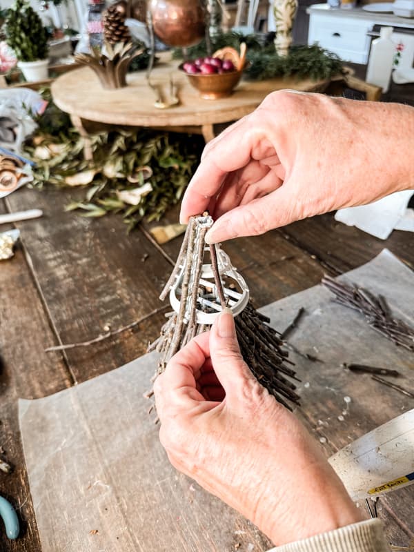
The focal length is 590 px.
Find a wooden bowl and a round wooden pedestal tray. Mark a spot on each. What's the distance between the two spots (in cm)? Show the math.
Wooden bowl: pixel (214, 83), depth ≈ 118.1 cm
Round wooden pedestal tray: pixel (143, 100), depth ≈ 123.4 cm
Offset in the image plane ≈ 15.1 cm
Depth offset = 123.4 - 118.1 = 5.3 cm
Distance = √(offset in the image plane² + depth offset²) = √(15.1² + 5.3²) = 16.0 cm
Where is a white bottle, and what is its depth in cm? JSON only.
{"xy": [381, 59], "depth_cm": 138.2}
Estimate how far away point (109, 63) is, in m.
1.278
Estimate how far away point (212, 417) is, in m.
0.631
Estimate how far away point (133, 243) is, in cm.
108.6
